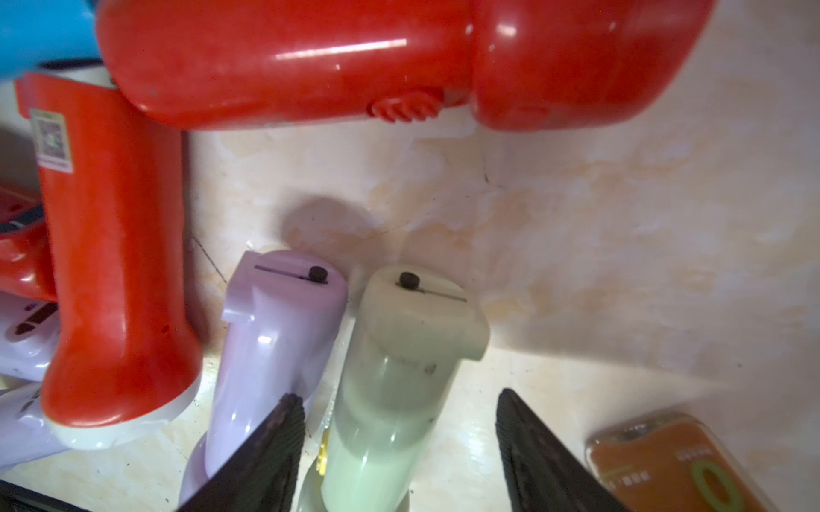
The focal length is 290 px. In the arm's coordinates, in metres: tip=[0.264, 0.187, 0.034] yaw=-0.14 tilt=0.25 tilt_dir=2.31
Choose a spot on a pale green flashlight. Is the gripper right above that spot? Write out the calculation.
Pale green flashlight: pixel (399, 350)
Going straight down, the gripper lands at: (401, 409)
Offset right in the picture ~ 0.001 m
Offset up in the picture ~ 0.026 m
Picture right, in the arm's axes = (cos(yaw), sin(yaw)) = (cos(-0.14), sin(-0.14)) = (0.990, -0.140)
Picture up, in the arm's axes = (-sin(yaw), cos(yaw)) = (0.140, 0.990)
Move = offset right * picture right + offset up * picture up = 0.001 * (0.990, -0.140) + 0.026 * (0.140, 0.990) = (0.005, 0.026) m
Goal = tip + move = (0.264, 0.187) + (0.005, 0.026) = (0.269, 0.213) m
Length of the move = sqrt(0.005**2 + 0.026**2) = 0.026 m
Lined up (within 0.02 m)? 0.026 >= 0.02, so no
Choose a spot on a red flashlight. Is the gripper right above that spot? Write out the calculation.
Red flashlight: pixel (310, 66)
Going straight down, the gripper lands at: (401, 409)
Offset right in the picture ~ -0.017 m
Offset up in the picture ~ 0.093 m
Picture right, in the arm's axes = (cos(yaw), sin(yaw)) = (cos(-0.14), sin(-0.14)) = (0.990, -0.140)
Picture up, in the arm's axes = (-sin(yaw), cos(yaw)) = (0.140, 0.990)
Move = offset right * picture right + offset up * picture up = -0.017 * (0.990, -0.140) + 0.093 * (0.140, 0.990) = (-0.004, 0.094) m
Goal = tip + move = (0.264, 0.187) + (-0.004, 0.094) = (0.260, 0.281) m
Length of the move = sqrt((-0.004)**2 + 0.094**2) = 0.094 m
Lined up (within 0.02 m)? 0.094 >= 0.02, so no
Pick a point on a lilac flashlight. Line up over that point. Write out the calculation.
Lilac flashlight: pixel (275, 327)
Going straight down, the gripper lands at: (401, 409)
Offset right in the picture ~ -0.037 m
Offset up in the picture ~ 0.029 m
Picture right, in the arm's axes = (cos(yaw), sin(yaw)) = (cos(-0.14), sin(-0.14)) = (0.990, -0.140)
Picture up, in the arm's axes = (-sin(yaw), cos(yaw)) = (0.140, 0.990)
Move = offset right * picture right + offset up * picture up = -0.037 * (0.990, -0.140) + 0.029 * (0.140, 0.990) = (-0.033, 0.034) m
Goal = tip + move = (0.264, 0.187) + (-0.033, 0.034) = (0.231, 0.221) m
Length of the move = sqrt((-0.033)**2 + 0.034**2) = 0.047 m
Lined up before moving (within 0.02 m)? 0.047 >= 0.02, so no
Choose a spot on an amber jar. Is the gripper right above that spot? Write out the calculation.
Amber jar: pixel (683, 465)
Going straight down, the gripper lands at: (401, 409)
Offset right in the picture ~ 0.092 m
Offset up in the picture ~ -0.013 m
Picture right, in the arm's axes = (cos(yaw), sin(yaw)) = (cos(-0.14), sin(-0.14)) = (0.990, -0.140)
Picture up, in the arm's axes = (-sin(yaw), cos(yaw)) = (0.140, 0.990)
Move = offset right * picture right + offset up * picture up = 0.092 * (0.990, -0.140) + (-0.013) * (0.140, 0.990) = (0.089, -0.026) m
Goal = tip + move = (0.264, 0.187) + (0.089, -0.026) = (0.353, 0.161) m
Length of the move = sqrt(0.089**2 + (-0.026)**2) = 0.093 m
Lined up (within 0.02 m)? 0.093 >= 0.02, so no
